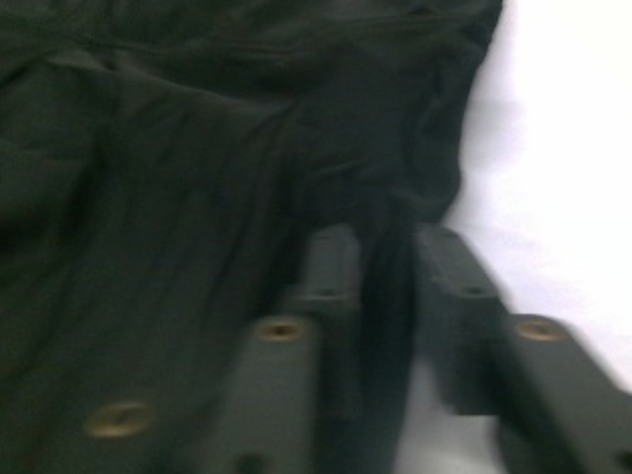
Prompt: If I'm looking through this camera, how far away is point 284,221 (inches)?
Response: 4.8

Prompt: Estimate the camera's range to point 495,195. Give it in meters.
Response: 0.118

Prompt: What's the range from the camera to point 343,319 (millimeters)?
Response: 74

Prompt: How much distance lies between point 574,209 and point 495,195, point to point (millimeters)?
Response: 22

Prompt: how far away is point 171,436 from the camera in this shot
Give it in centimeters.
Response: 5.5

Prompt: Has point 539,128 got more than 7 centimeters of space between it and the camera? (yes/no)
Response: Yes.

